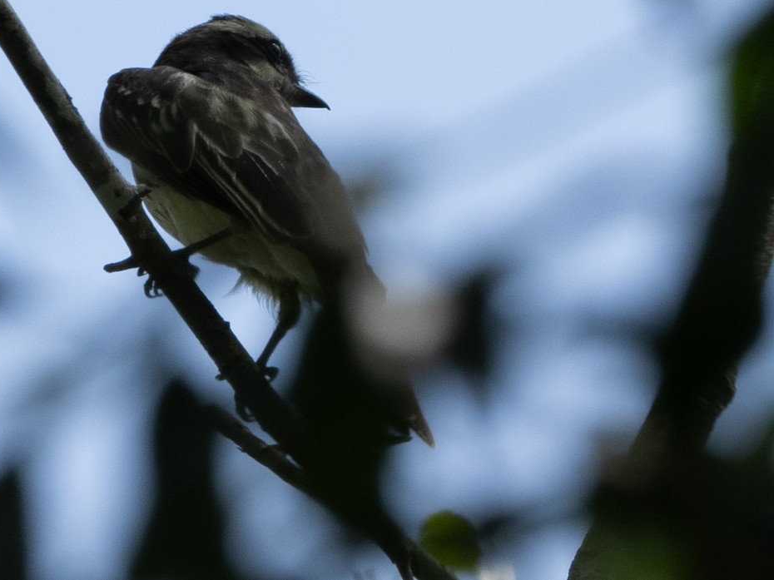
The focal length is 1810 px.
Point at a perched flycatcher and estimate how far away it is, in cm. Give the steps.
Position in the image: (239, 165)
Endpoints: (164, 48), (421, 434)
Apparent size = √((421 - 164)² + (434 - 48)²) = 464 px
Physical size ≈ 14.0 cm
Depth = focal length × physical size / apparent size = 1810 × 14.0 / 464 = 54.6 cm
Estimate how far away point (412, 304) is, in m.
0.273
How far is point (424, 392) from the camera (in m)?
0.272
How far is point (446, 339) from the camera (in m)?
0.272
